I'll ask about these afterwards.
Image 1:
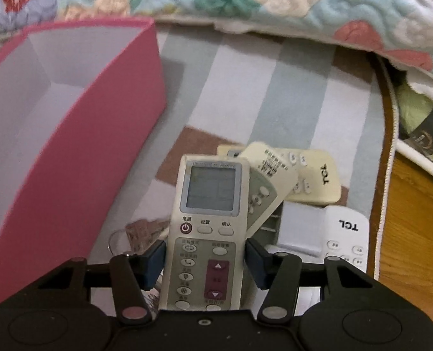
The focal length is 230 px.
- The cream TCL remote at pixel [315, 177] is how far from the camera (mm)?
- The camera is 210 mm from the cream TCL remote at pixel [315, 177].
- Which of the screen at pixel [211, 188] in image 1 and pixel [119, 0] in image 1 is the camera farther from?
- My answer is pixel [119, 0] in image 1.
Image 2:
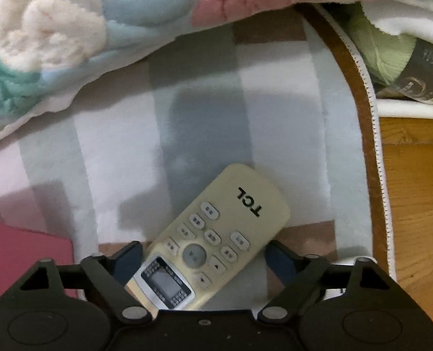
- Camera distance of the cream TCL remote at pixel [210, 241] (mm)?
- 127 mm from the camera.
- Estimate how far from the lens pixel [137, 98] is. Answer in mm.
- The camera is 160 mm from pixel [137, 98].
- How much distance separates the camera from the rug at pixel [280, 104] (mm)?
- 157 mm, roughly.
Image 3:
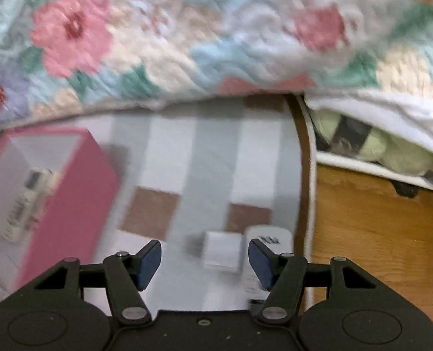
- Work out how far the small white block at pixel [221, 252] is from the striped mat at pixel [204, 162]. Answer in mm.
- Close to 129 mm.
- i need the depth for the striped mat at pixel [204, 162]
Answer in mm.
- I'd say 322 mm.
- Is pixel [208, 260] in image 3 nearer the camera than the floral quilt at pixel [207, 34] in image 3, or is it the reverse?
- Looks like the floral quilt at pixel [207, 34] in image 3.
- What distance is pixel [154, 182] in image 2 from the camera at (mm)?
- Close to 169 mm.
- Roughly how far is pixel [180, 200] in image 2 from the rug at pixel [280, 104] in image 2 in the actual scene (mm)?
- It's about 98 mm.
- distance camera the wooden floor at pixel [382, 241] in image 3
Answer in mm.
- It's about 257 mm away.
